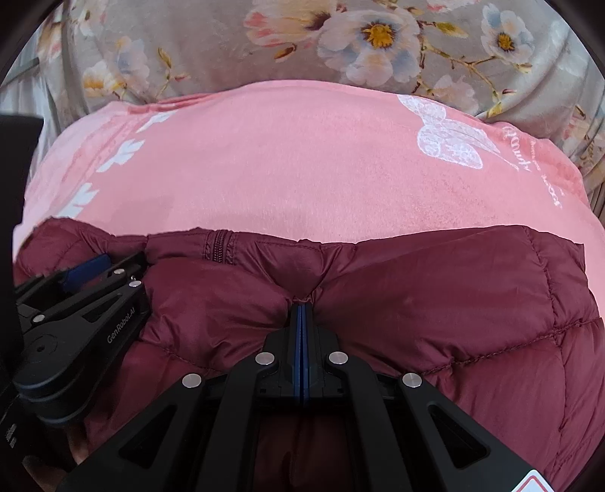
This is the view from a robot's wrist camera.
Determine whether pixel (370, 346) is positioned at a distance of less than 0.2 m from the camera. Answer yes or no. yes
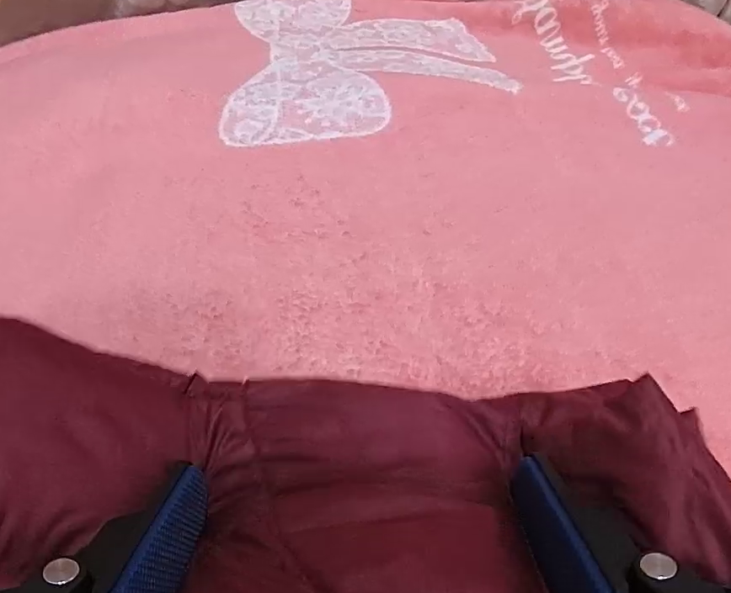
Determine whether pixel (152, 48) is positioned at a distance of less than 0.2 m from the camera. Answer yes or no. no
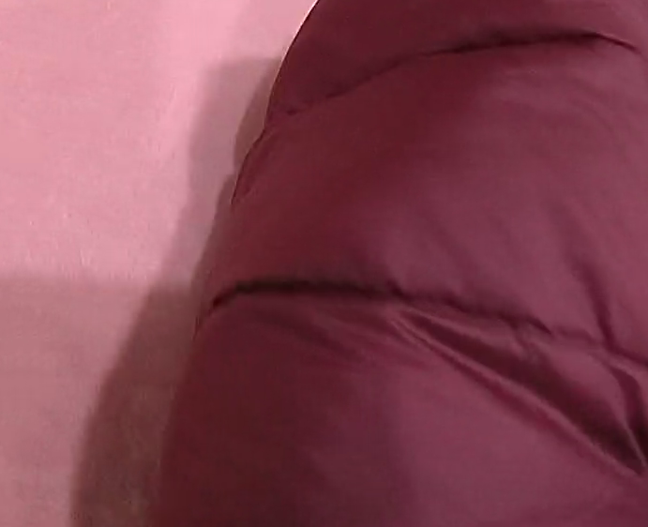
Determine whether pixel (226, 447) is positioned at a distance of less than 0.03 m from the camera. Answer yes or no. no
